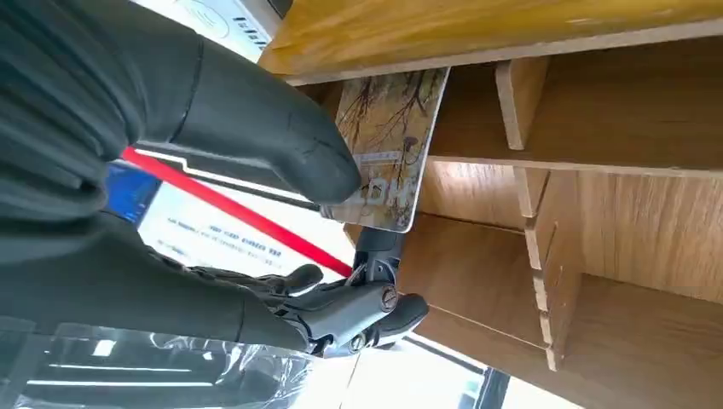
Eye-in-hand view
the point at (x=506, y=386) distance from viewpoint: 2.964 m
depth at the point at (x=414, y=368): 3.375 m
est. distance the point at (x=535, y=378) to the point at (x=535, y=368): 0.006 m
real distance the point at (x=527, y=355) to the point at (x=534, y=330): 0.024 m
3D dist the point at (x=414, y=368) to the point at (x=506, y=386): 0.802 m
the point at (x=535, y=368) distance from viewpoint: 0.212 m
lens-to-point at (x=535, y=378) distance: 0.210 m
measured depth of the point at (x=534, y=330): 0.202 m
